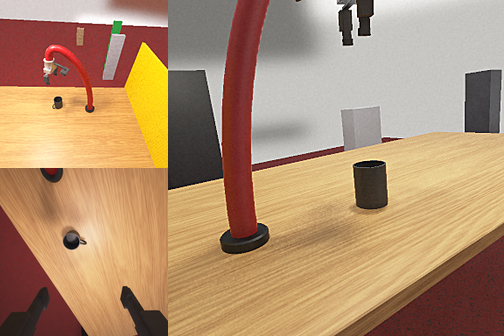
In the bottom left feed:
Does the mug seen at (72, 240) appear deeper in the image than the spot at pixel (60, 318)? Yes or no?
no
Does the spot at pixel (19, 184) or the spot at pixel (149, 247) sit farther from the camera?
the spot at pixel (149, 247)
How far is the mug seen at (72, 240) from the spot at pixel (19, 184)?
about 337 mm
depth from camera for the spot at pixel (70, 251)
about 498 mm
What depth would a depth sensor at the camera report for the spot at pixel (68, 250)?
about 496 mm
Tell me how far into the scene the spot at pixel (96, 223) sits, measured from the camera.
about 446 mm
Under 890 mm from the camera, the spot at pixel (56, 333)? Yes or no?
no
